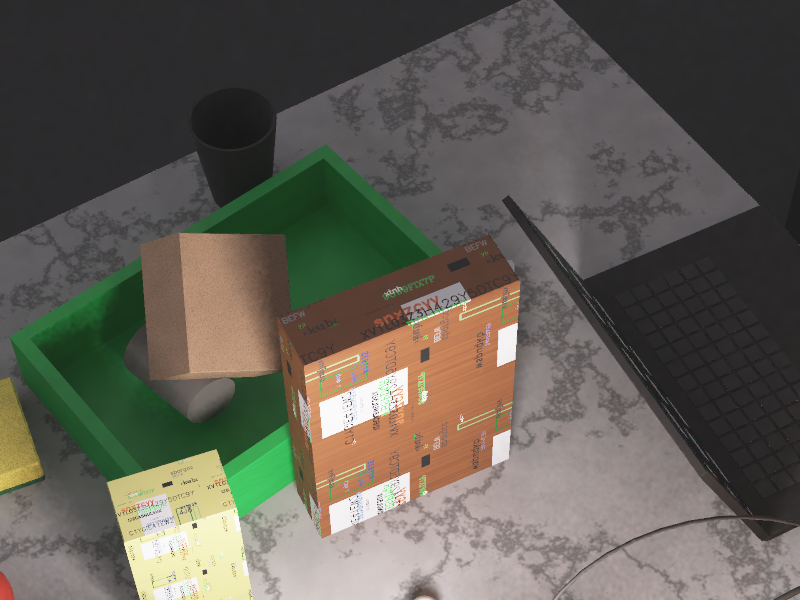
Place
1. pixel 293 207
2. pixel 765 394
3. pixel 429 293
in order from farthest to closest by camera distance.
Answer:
pixel 293 207, pixel 765 394, pixel 429 293

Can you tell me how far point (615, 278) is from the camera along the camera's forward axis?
1.755 metres

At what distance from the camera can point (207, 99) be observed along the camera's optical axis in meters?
1.782

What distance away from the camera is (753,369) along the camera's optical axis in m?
1.685

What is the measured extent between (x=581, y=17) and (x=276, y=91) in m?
0.555

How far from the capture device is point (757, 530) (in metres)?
1.551

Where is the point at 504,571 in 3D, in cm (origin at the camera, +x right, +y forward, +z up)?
(9.4, 157.0, -24.5)

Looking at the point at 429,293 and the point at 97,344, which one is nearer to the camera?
the point at 429,293

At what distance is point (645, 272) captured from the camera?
69.24 inches

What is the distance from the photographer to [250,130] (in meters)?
1.823

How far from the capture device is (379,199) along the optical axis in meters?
1.740

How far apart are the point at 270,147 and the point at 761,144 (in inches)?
51.90

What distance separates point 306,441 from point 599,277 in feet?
1.371

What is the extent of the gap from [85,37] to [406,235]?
4.890 feet

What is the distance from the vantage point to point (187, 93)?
2.951m

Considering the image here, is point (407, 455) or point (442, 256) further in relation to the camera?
point (407, 455)

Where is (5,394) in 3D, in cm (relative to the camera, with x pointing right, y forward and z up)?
(-37.6, 165.7, -9.0)
